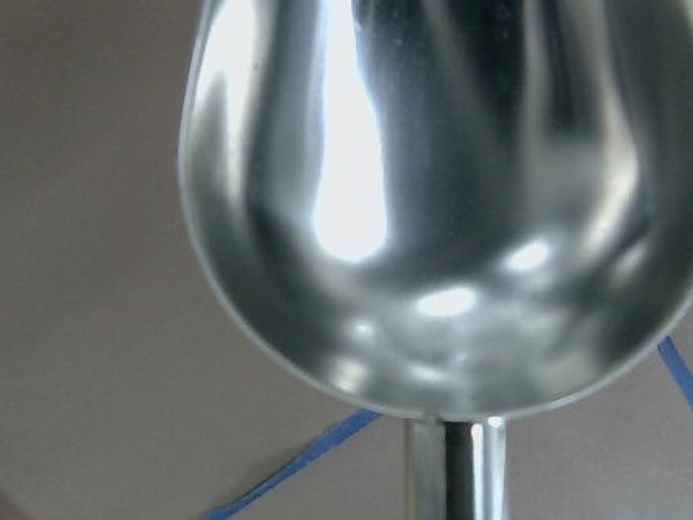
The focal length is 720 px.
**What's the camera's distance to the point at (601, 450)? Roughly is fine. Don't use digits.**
Sixteen inches

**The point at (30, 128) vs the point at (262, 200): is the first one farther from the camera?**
Yes

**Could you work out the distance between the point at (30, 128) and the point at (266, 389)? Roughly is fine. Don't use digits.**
Seven inches

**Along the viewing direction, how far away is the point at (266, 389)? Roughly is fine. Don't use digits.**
Fifteen inches

